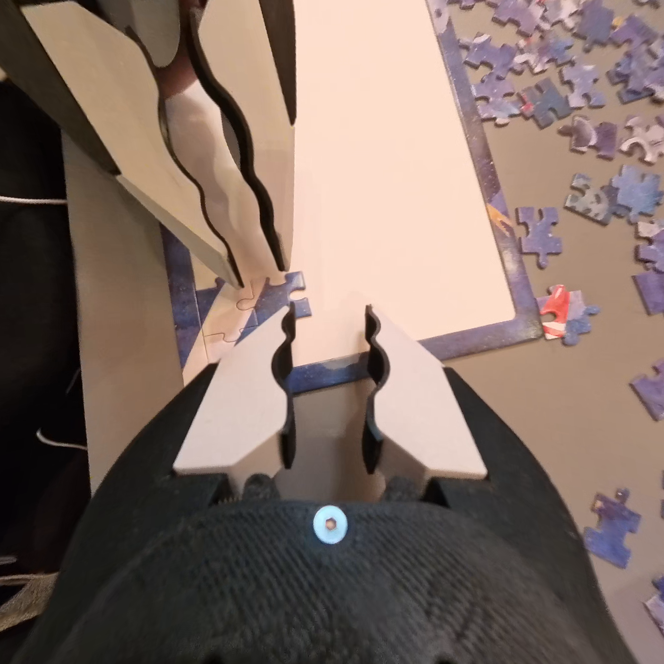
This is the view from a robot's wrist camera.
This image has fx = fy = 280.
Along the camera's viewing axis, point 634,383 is 17.2 centimeters out.
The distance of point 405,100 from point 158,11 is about 14.8 centimeters.
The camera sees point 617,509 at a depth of 16.1 centimeters.
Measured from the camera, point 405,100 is 18.7 centimeters away.
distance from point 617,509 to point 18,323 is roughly 34.0 centimeters
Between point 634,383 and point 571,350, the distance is 4.3 centimeters.
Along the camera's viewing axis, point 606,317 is 17.9 centimeters out.
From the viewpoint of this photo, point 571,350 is 17.4 centimeters away.
